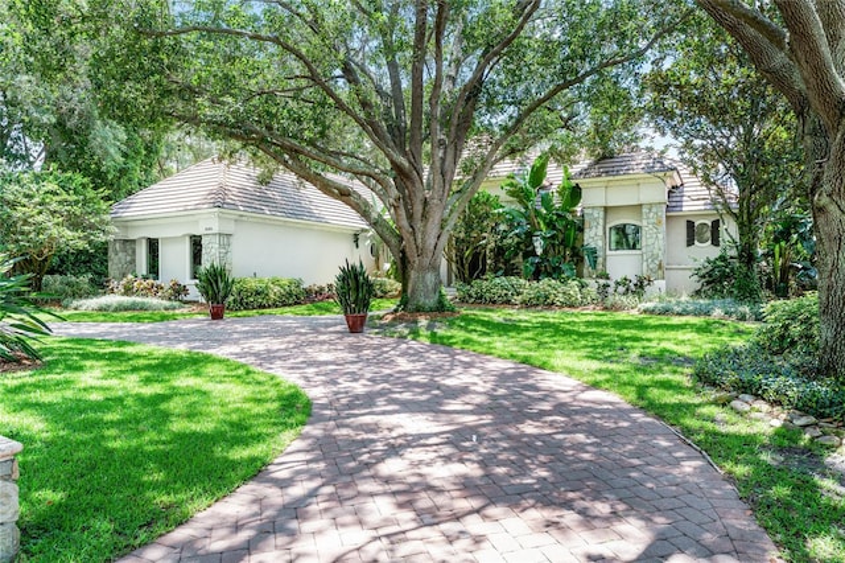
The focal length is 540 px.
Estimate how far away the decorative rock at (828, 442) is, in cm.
457.4
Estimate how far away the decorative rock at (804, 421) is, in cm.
495.5
